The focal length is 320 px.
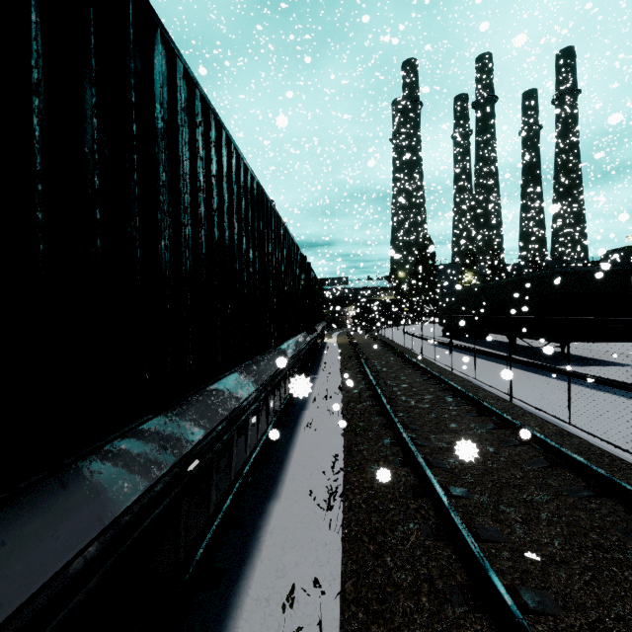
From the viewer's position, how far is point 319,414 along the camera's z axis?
704cm

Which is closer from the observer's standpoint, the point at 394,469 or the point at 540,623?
the point at 540,623

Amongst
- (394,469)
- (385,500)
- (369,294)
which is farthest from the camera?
(369,294)

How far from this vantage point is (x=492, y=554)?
288 centimetres

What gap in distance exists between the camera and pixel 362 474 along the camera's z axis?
4465mm

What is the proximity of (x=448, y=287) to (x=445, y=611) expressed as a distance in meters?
80.2

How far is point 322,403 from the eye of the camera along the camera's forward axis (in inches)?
309

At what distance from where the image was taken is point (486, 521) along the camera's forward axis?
3328mm

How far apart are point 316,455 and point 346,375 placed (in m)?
3.82

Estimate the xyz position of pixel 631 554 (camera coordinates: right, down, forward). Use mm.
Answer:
(2843, 2149, 2848)

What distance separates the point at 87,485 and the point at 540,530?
4.01 meters

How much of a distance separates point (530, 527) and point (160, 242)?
429 cm

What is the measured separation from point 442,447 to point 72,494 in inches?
205

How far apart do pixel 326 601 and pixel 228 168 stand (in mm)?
3991

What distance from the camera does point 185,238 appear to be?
222cm

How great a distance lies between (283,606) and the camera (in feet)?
5.64

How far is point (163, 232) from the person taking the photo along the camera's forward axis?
76.6 inches

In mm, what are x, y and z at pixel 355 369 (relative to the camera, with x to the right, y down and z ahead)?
(1509, 2082, 12227)

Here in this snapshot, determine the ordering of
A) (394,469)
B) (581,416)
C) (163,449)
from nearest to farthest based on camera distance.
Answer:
(163,449)
(394,469)
(581,416)

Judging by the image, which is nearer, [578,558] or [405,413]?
[578,558]

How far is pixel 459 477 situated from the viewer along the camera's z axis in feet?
13.9

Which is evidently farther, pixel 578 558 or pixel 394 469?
pixel 394 469

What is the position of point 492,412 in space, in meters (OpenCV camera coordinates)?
(3.59, 1.96, 6.44)
